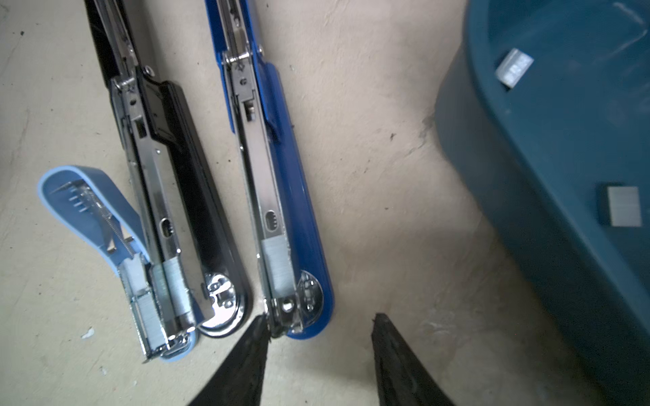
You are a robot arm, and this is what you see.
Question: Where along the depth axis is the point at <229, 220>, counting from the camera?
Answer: Maybe 141 millimeters.

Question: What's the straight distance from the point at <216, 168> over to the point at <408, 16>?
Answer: Estimated: 149 millimeters.

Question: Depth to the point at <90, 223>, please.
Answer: The point at <90, 223> sits about 125 millimeters away.

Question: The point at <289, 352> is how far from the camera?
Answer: Around 130 millimeters.

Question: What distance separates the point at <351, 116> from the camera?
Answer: It's about 140 millimeters away.

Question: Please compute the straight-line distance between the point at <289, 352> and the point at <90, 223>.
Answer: Best guess: 129 millimeters.

